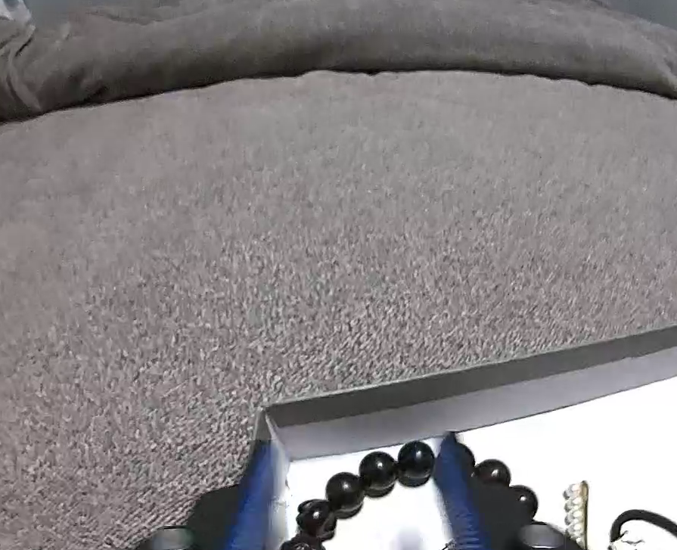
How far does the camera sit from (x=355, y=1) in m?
0.62

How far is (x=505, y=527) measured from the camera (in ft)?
0.24

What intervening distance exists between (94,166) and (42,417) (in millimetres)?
318

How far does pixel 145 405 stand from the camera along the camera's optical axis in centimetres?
19.4

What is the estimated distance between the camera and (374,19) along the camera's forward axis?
60.3 centimetres

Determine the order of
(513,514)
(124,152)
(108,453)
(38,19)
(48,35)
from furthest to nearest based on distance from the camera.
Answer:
(38,19)
(48,35)
(124,152)
(108,453)
(513,514)

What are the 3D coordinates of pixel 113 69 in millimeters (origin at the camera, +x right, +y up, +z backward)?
(-334, 315, -590)

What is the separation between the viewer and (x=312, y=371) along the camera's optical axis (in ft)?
0.69

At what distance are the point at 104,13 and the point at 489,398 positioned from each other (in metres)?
0.89

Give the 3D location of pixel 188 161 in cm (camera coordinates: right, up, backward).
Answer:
(-13.7, 10.7, -40.7)

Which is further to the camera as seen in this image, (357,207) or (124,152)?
(124,152)

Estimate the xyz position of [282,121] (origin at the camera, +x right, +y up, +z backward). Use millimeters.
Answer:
(-59, 164, -474)

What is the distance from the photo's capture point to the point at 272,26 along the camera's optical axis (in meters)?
0.59

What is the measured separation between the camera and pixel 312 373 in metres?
0.21

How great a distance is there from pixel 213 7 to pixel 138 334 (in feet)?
2.03

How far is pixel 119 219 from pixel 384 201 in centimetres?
20.2

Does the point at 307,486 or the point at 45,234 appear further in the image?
the point at 45,234

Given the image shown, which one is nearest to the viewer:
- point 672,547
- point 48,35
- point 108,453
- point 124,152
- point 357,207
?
point 672,547

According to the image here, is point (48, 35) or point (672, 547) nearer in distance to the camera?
point (672, 547)

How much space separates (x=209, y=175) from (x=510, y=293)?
0.853ft

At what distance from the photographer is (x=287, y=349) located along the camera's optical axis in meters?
0.22

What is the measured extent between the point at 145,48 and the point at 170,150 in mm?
288

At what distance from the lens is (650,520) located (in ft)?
0.43
